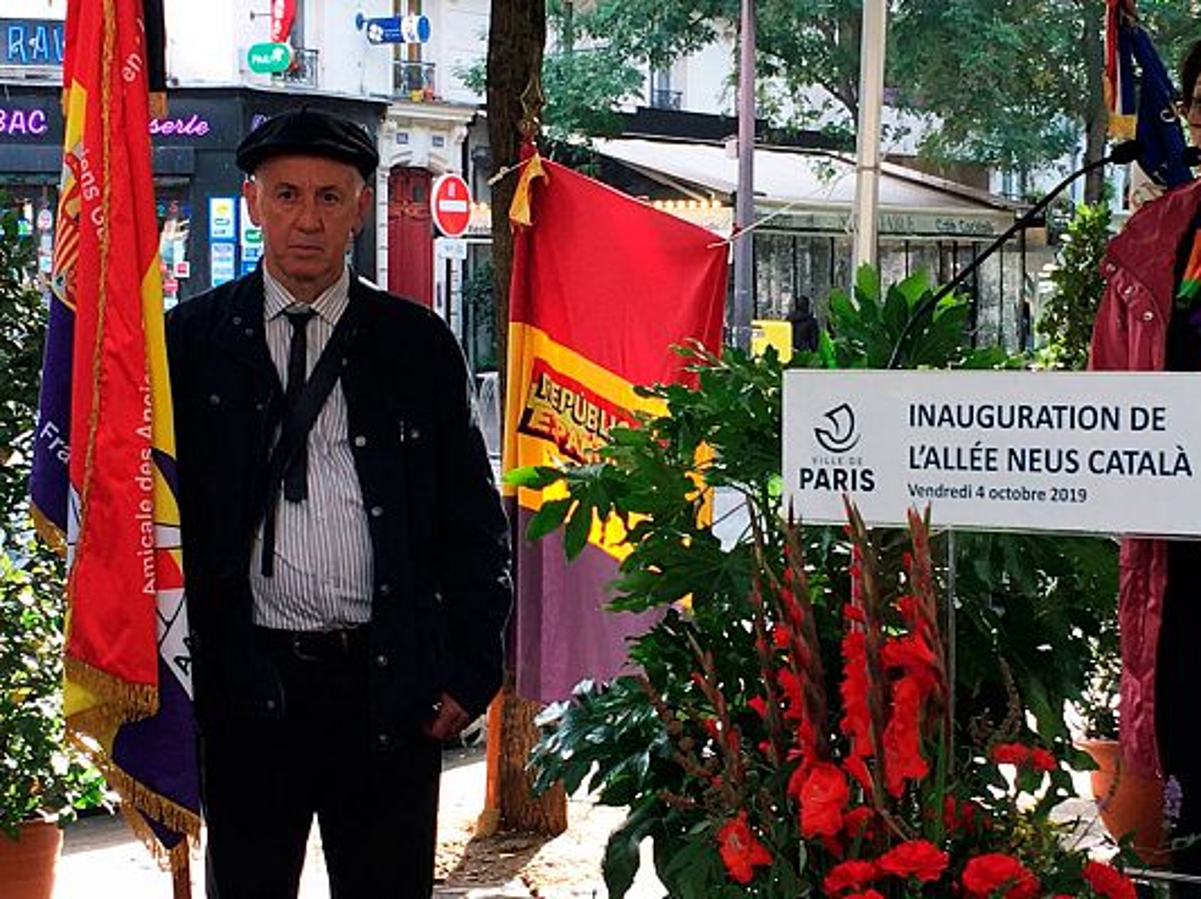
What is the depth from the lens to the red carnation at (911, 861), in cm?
271.9
